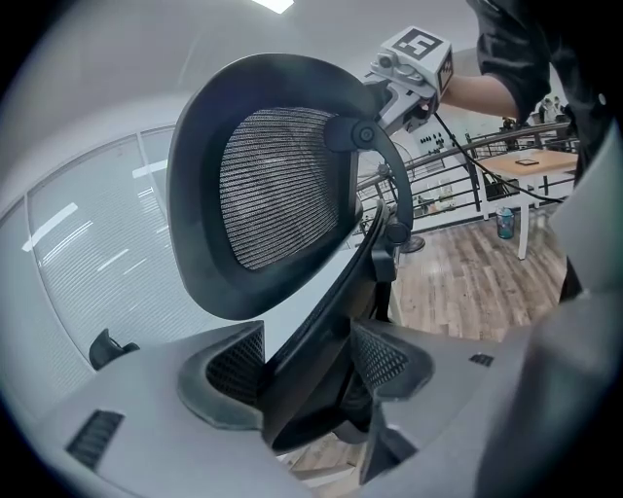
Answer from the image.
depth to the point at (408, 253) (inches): 61.9
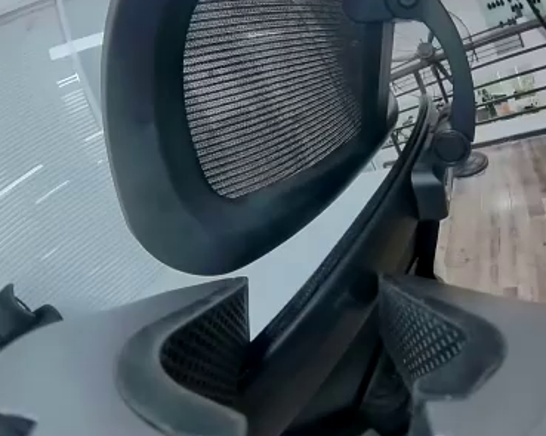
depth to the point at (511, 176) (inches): 38.4
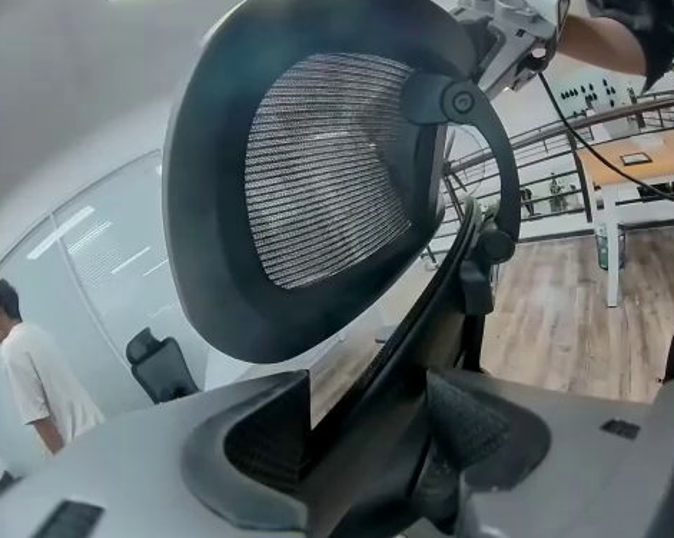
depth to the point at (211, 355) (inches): 52.8
